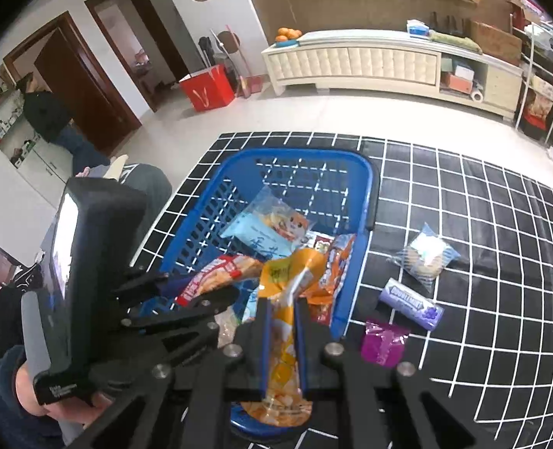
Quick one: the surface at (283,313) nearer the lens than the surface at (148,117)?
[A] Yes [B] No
[A]
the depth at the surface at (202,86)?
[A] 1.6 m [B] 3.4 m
[A]
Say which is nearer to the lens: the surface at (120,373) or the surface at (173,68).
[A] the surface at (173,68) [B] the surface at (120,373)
[B]
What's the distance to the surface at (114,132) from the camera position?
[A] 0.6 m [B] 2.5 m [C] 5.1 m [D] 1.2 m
[B]
